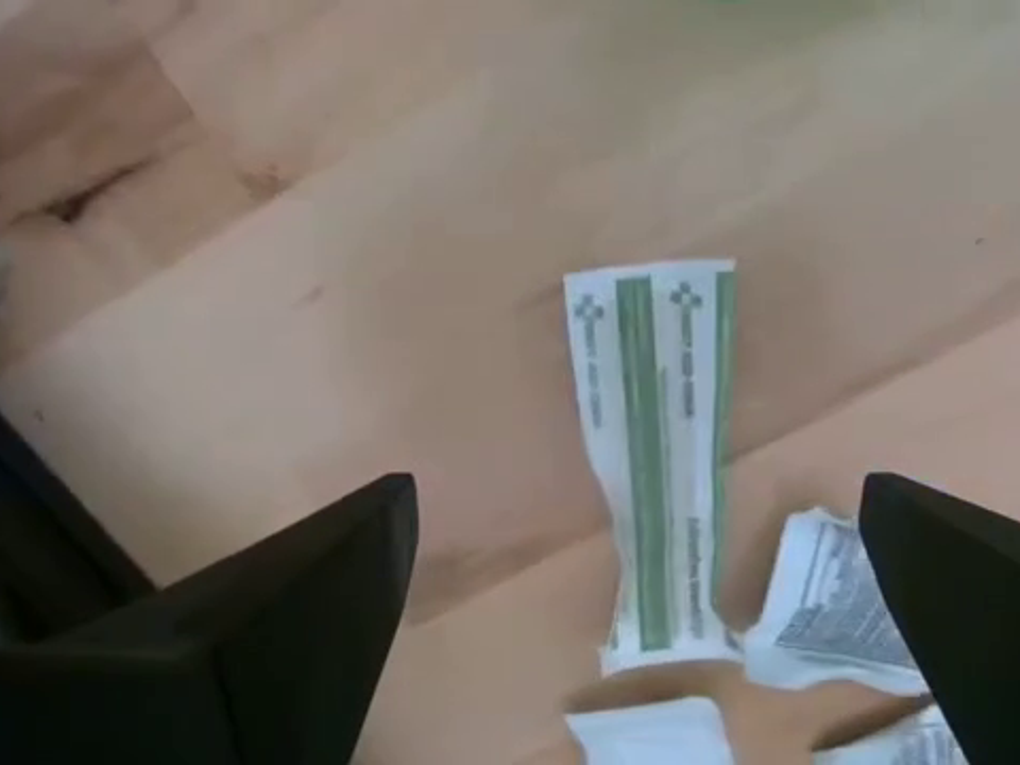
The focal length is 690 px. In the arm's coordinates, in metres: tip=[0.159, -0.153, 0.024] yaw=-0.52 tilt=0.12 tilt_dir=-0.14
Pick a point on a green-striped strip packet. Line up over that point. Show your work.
Green-striped strip packet: pixel (659, 451)
Going straight down, the gripper lands at: (615, 427)
Offset right in the image ~ 0.010 m
Offset up in the image ~ -0.006 m
Image right, in the arm's axes = (cos(yaw), sin(yaw)) = (cos(-0.52), sin(-0.52)) = (0.868, -0.497)
Image up, in the arm's axes = (-sin(yaw), cos(yaw)) = (0.497, 0.868)
Move = offset right * image right + offset up * image up = 0.010 * (0.868, -0.497) + (-0.006) * (0.497, 0.868) = (0.006, -0.010) m
Goal = tip + move = (0.159, -0.153) + (0.006, -0.010) = (0.165, -0.163) m
Length of the move = sqrt(0.006**2 + (-0.010)**2) = 0.012 m
Lined up already (within 0.02 m)? 0.012 < 0.02, so yes
